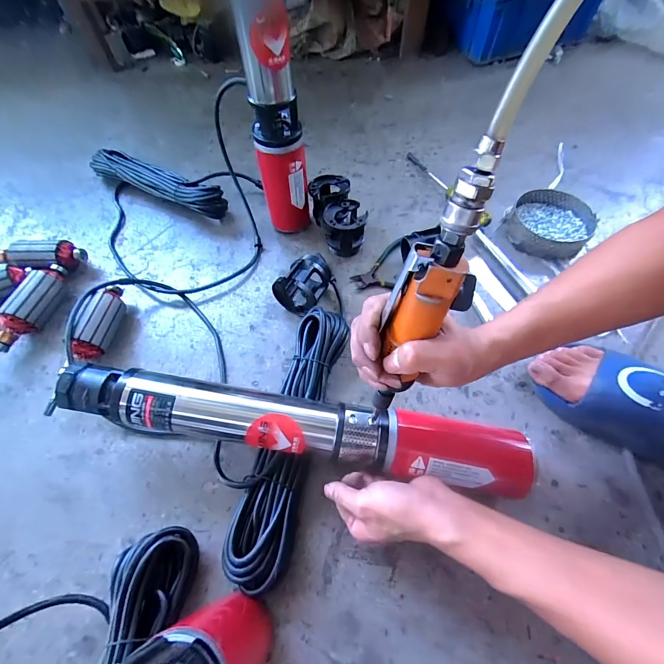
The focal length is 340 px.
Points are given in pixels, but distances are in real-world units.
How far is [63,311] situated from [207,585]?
482 mm

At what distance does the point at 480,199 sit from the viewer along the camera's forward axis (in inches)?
7.47

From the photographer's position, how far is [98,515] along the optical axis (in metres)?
0.417

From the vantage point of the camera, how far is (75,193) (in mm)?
733

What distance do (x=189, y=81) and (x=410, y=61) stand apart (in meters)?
0.648

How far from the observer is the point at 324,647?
1.155 feet

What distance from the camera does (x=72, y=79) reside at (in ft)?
3.279

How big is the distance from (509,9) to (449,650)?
4.278ft

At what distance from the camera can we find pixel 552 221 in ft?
2.117

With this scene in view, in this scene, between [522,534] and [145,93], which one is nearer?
[522,534]

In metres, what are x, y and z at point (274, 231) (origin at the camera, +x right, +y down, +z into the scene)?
(-0.111, -0.193, 0.651)

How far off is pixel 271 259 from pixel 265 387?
25.0 centimetres

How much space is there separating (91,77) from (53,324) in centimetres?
92.5

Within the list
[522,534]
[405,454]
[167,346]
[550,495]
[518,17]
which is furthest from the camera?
[518,17]

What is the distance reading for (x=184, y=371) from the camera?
507 millimetres

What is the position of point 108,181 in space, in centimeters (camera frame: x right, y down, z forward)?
(-48.4, -32.5, 73.0)

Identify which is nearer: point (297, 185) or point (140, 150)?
point (297, 185)

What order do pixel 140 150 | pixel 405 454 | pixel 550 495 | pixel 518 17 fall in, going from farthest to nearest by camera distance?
pixel 518 17 → pixel 140 150 → pixel 550 495 → pixel 405 454

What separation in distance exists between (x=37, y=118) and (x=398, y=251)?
3.352 ft

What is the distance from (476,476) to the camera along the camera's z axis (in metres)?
0.357

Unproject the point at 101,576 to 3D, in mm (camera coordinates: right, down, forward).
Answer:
(-260, 276, 381)

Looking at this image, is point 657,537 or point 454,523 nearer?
point 454,523

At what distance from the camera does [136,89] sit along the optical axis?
98.5cm
